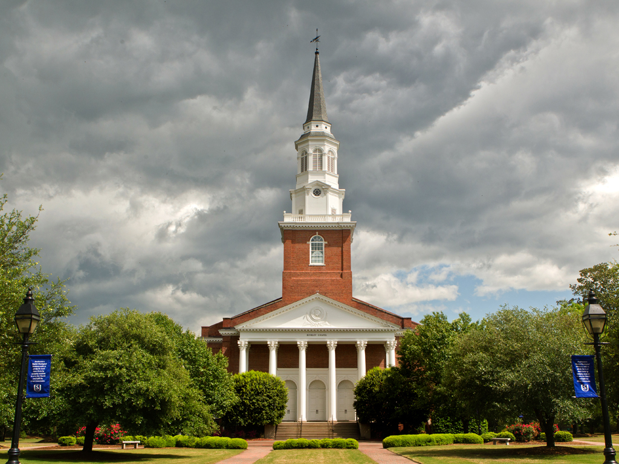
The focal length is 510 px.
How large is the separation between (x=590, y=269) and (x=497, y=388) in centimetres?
3527

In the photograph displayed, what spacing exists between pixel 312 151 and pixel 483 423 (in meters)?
30.4

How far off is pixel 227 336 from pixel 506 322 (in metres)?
30.5

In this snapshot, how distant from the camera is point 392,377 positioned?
129 ft

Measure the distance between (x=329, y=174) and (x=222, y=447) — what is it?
97.3ft

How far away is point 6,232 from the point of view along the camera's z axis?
79.1ft

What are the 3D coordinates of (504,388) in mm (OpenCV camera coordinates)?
(8832, 7079, 23094)

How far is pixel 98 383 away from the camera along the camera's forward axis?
22.7 metres

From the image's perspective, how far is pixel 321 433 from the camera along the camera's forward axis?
41.5 m

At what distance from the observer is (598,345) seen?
1396 cm

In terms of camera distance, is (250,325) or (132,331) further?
(250,325)

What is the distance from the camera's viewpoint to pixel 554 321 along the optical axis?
83.1 ft

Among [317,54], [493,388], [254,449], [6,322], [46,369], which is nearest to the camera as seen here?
[46,369]

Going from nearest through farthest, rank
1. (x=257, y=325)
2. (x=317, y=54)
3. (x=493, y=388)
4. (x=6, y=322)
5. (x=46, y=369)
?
(x=46, y=369) → (x=6, y=322) → (x=493, y=388) → (x=257, y=325) → (x=317, y=54)

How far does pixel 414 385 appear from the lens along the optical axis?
3725 cm

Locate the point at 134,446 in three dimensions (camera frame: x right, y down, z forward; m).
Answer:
(-12.09, 14.81, 35.22)

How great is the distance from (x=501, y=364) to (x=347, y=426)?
71.0 feet

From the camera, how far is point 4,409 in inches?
776

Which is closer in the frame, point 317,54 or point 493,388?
point 493,388

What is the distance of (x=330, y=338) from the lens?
154 feet

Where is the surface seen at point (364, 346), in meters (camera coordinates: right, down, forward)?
(5.06, 10.48, 46.62)

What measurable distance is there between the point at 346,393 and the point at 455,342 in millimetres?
21936

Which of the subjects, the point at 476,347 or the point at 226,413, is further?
the point at 226,413
